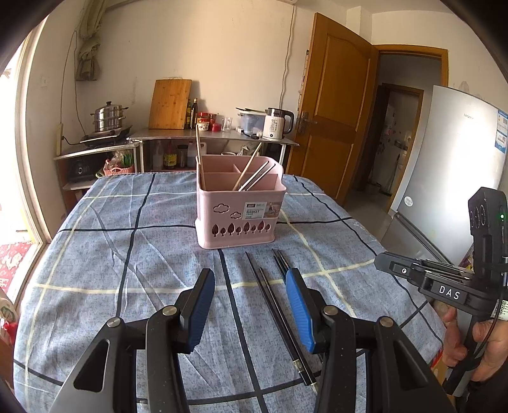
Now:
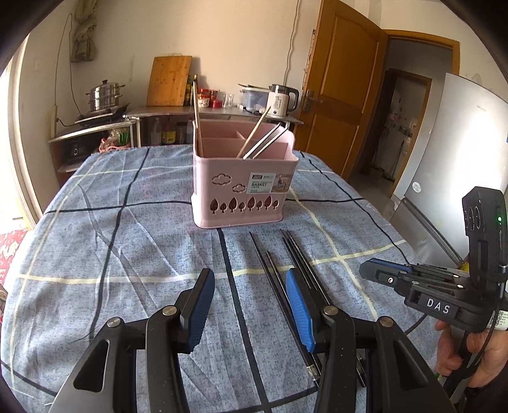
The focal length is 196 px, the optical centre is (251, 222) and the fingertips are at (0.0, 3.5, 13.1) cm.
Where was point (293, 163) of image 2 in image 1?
[282, 192]
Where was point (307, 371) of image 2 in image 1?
[293, 365]
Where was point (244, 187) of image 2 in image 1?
[240, 214]
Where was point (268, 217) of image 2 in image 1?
[261, 239]
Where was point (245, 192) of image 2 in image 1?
[241, 218]
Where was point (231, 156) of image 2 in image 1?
[229, 189]
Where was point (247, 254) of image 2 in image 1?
[243, 270]
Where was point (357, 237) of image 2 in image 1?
[342, 253]
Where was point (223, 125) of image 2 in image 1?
[222, 160]
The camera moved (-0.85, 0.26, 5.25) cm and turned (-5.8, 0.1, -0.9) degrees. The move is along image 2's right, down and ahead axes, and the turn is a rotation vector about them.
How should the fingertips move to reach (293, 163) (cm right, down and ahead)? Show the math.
Same point in image 1: (282, 192)
Lens distortion: too large to triangulate
Depth by eye ≈ 26.5 cm
Right of the camera ≈ 5.9 cm
Down from the camera ≈ -8.4 cm
From the fingertips = (right, down, depth) − fingertips = (5.9, -8.4, 26.5) − (0.0, 3.5, 13.1) = (5.9, -11.9, 13.4) cm
Is that point where the fingertips would close? no
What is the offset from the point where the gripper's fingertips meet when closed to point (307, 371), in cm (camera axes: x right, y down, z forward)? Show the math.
Same point in image 1: (293, 365)
Lens distortion: too large to triangulate
Depth by eye ≈ 14.7 cm
Right of the camera ≈ 5.6 cm
Down from the camera ≈ 14.9 cm
From the fingertips = (right, down, depth) − fingertips = (5.6, 14.9, 14.7) − (0.0, 3.5, 13.1) = (5.6, 11.4, 1.6) cm
Is that point where the fingertips would close? no
